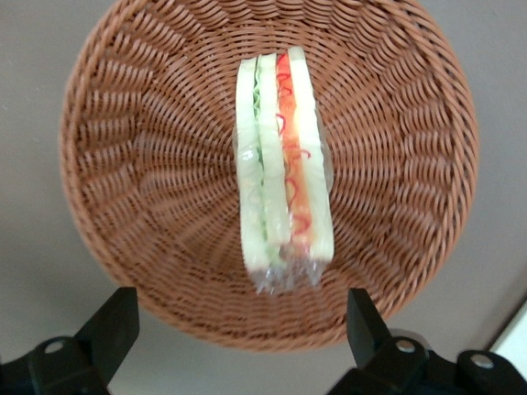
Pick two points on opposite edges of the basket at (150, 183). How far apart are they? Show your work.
Actual span: about 28.8 cm
Opposite edges: (60, 153), (477, 153)
Apparent span = 477 - 60 = 417 px
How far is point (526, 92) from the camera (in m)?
0.274
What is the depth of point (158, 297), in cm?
28.6
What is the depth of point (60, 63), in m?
0.292
